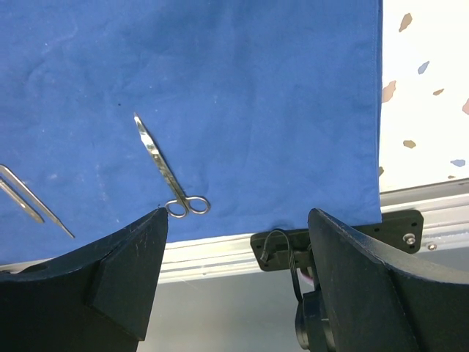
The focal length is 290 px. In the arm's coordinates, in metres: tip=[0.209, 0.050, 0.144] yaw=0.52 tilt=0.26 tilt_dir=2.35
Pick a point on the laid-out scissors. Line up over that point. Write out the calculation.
Laid-out scissors: pixel (165, 172)
Spot straight below the gripper: (249, 113)
Gap right in the picture ≈ -0.088 m
Gap up in the picture ≈ -0.069 m
Picture right, in the arm's axes = (cos(yaw), sin(yaw)) = (cos(0.52), sin(0.52)) = (0.868, 0.497)
Picture up, in the arm's axes = (-sin(yaw), cos(yaw)) = (-0.497, 0.868)
Move = gap right × picture right + gap up × picture up = -0.088 × (0.868, 0.497) + (-0.069) × (-0.497, 0.868) = (-0.042, -0.104) m
Target = tip + move = (0.209, 0.050) + (-0.042, -0.104) = (0.167, -0.054) m
Distance to move = √((-0.042)² + (-0.104)²) = 0.112 m
Already lined up (within 0.02 m)? 0.112 ≥ 0.02, so no
